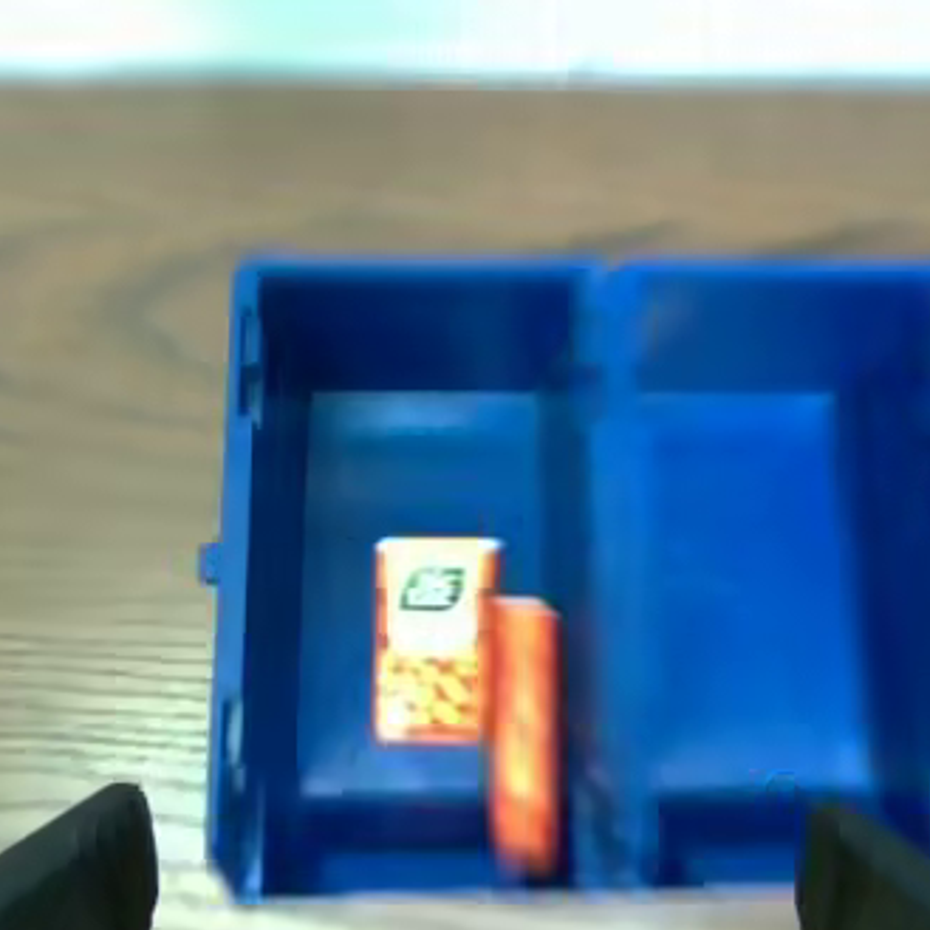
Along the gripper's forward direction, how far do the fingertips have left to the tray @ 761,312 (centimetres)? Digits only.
18.8

